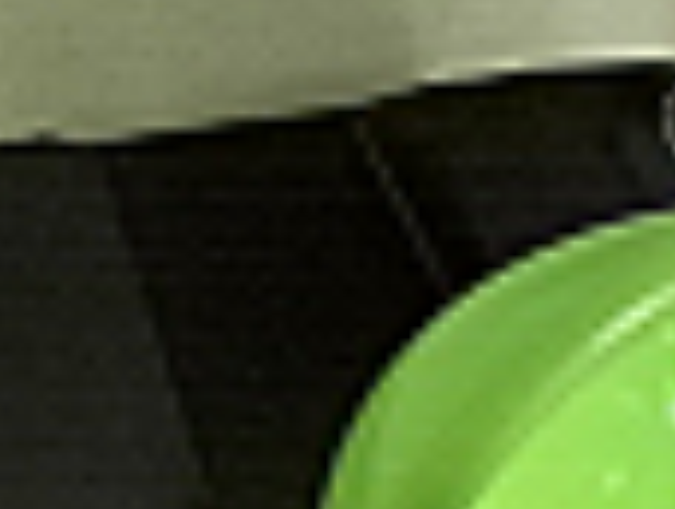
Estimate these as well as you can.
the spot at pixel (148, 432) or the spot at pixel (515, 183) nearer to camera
spot at pixel (148, 432)

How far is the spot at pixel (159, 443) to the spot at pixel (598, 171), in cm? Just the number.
31.8

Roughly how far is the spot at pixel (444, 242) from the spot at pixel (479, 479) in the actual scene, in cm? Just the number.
47.2

